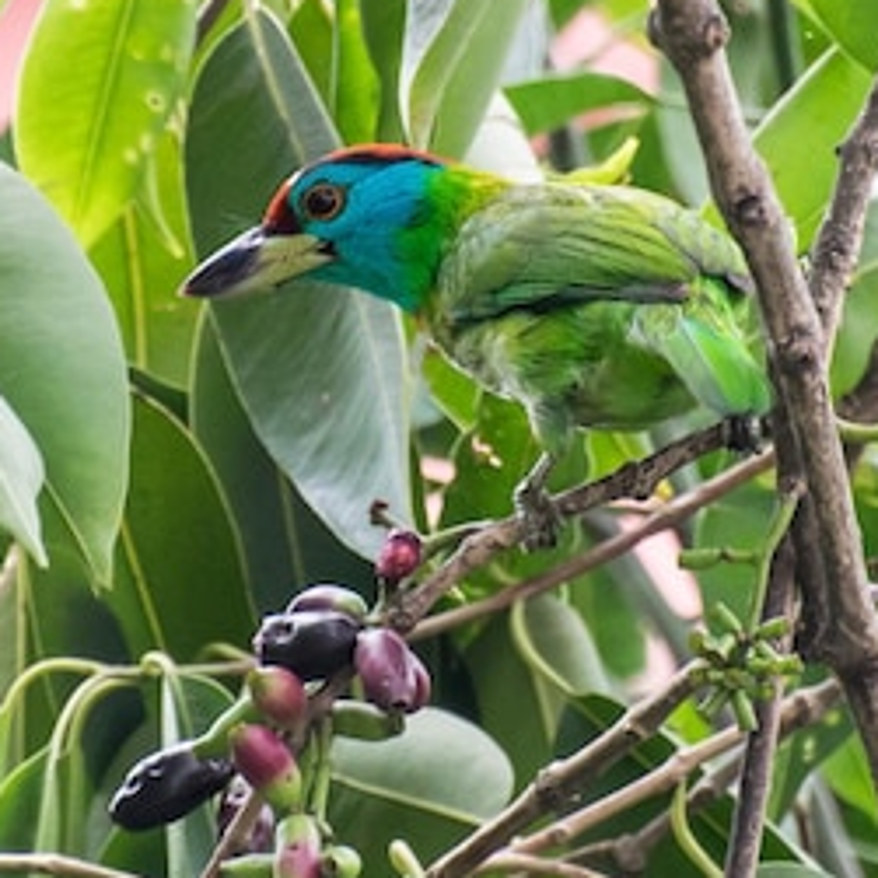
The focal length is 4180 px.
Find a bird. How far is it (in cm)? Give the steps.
Location: (526, 292)
Opposite edges: (274, 208), (764, 369)
Size in pixels = sqrt((764 - 274)^2 + (369 - 208)^2) = 516 px
True size ≈ 14.2 cm
Distance from the camera = focal length * true size / size in pixels = 4180 * 14.2 / 516 = 115.0 cm
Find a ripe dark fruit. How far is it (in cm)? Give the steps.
Location: (166, 788)
Opposite edges: (110, 813), (229, 760)
Size in pixels = sqrt((229 - 110)^2 + (813 - 760)^2) = 130 px
True size ≈ 3.2 cm
Distance from the camera = focal length * true size / size in pixels = 4180 * 3.2 / 130 = 102.9 cm
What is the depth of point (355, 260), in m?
1.158
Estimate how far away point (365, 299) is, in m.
1.212
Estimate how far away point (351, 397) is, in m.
1.172
